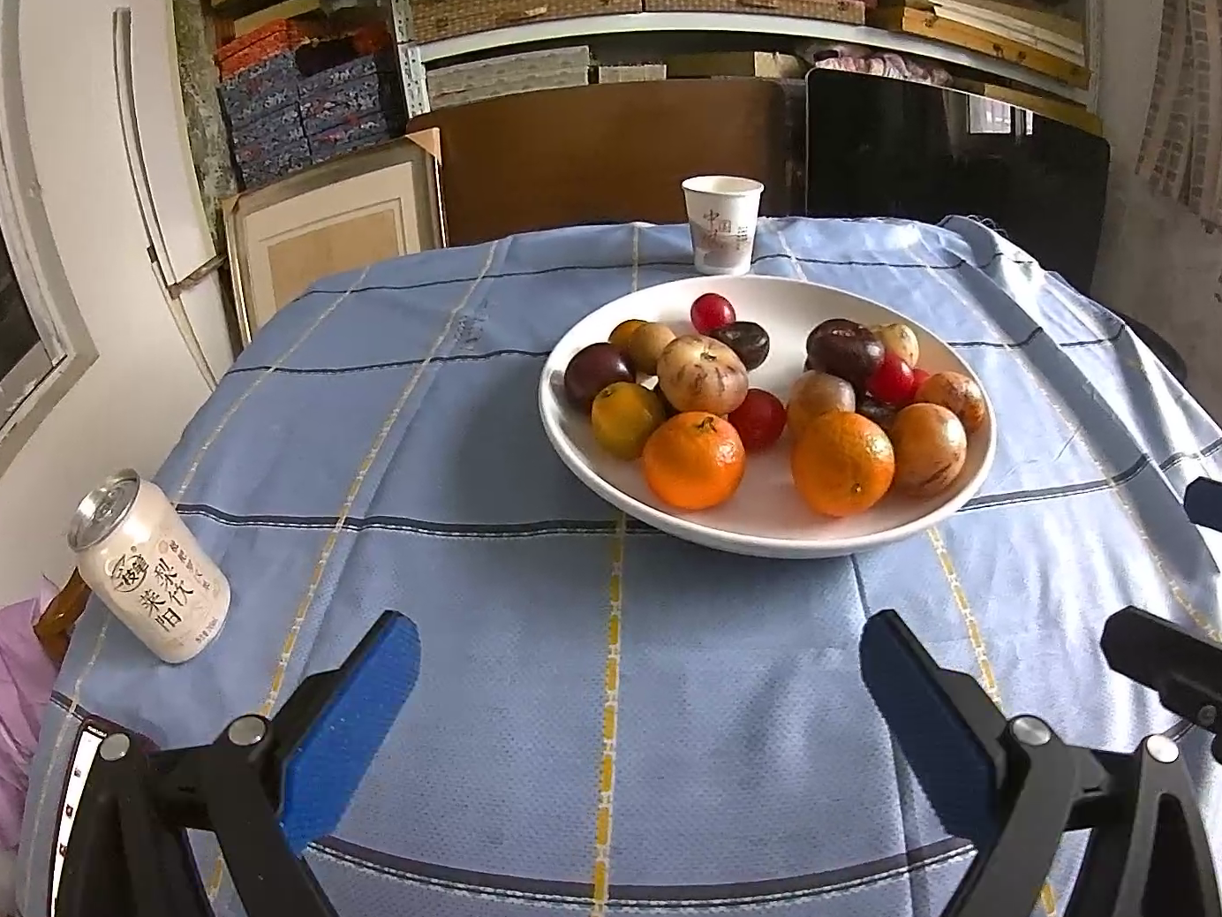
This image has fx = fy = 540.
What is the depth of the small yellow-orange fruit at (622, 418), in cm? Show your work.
Real size ~ 3.7 cm
Endpoints: (602, 450), (644, 387)
Size in pixels = sqrt((644 - 602)**2 + (450 - 387)**2) = 76 px
Distance = focal length * real size / size in pixels = 540 * 3.7 / 76 = 26.3 cm
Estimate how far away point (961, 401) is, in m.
0.246
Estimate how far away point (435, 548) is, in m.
0.254
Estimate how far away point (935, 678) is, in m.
0.080
